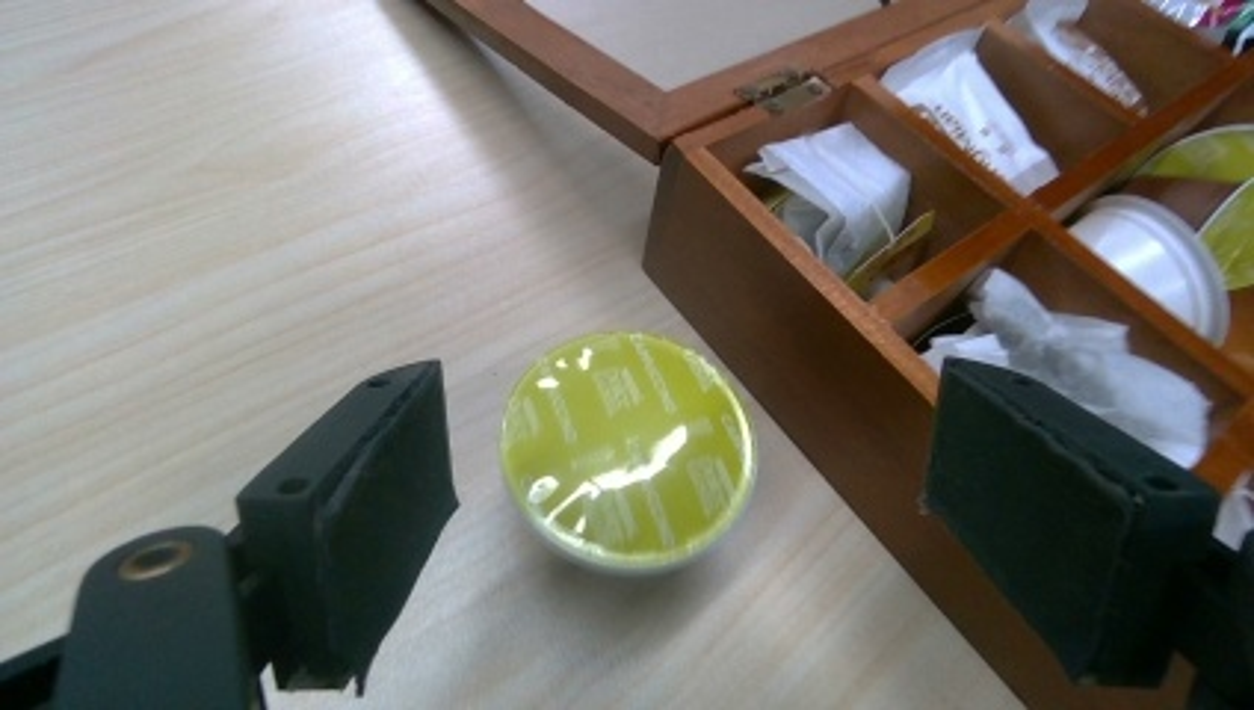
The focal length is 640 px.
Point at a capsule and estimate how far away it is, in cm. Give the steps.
Position in the image: (628, 445)
Endpoints: (537, 361), (715, 539)
Apparent size = √((715 − 537)² + (539 − 361)²) = 252 px
Actual size ≈ 5.2 cm
Distance from the camera = focal length × actual size / apparent size = 640 × 5.2 / 252 = 13.2 cm
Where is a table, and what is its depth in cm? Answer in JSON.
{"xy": [223, 223], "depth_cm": 19.2}
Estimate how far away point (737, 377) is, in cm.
18.4
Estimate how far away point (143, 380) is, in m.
0.16
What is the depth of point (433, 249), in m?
0.20
